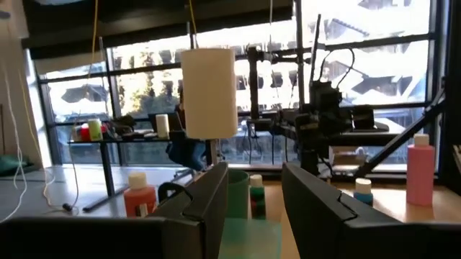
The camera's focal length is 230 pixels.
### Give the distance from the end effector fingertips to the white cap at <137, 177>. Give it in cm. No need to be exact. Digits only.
32

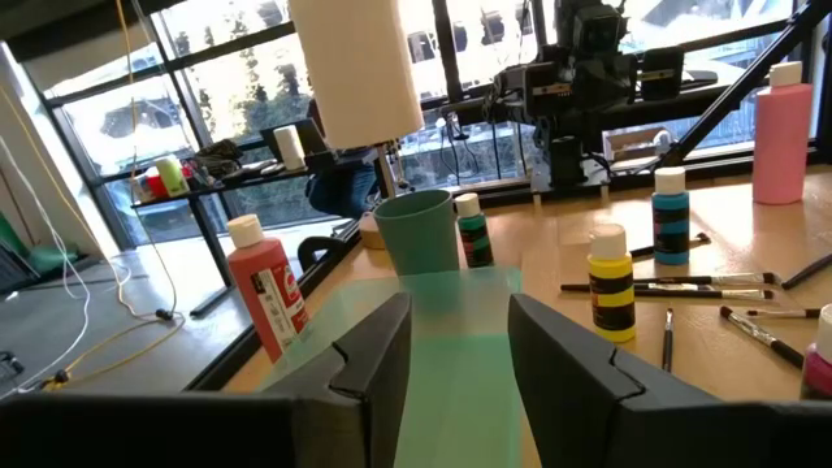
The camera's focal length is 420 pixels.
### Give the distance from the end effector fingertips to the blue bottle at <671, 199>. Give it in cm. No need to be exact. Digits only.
40

